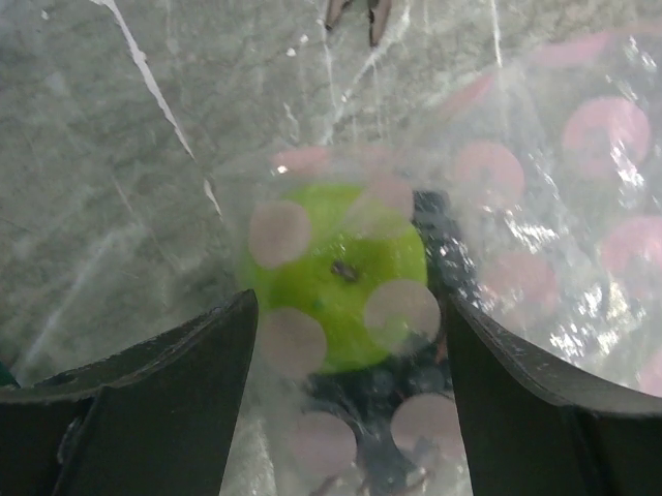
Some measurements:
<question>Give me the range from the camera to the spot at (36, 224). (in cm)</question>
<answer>20.7 centimeters</answer>
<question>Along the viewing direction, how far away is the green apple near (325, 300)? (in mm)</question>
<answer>159 millimeters</answer>
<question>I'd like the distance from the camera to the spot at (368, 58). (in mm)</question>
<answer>243 millimeters</answer>
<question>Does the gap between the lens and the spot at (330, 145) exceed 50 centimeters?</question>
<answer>no</answer>
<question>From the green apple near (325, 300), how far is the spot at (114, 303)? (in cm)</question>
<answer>11.0 centimeters</answer>
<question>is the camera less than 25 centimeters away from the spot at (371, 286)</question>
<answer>yes</answer>
